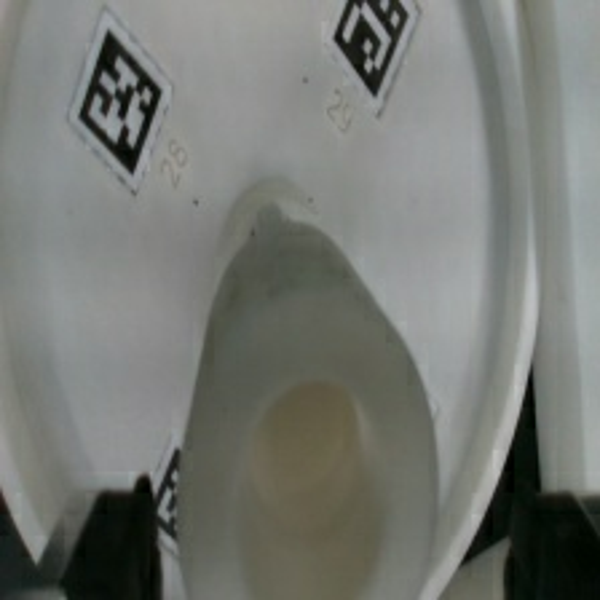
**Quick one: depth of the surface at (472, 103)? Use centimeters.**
The camera is 16.5 cm from the surface at (472, 103).

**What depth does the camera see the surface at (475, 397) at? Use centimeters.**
The camera is 18.4 cm from the surface at (475, 397).

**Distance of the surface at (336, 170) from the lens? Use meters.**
Depth: 0.161 m.

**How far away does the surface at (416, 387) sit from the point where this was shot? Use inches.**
Its depth is about 2.7 in.

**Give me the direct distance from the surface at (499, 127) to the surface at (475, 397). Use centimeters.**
~6.5 cm

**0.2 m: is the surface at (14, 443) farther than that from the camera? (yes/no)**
No

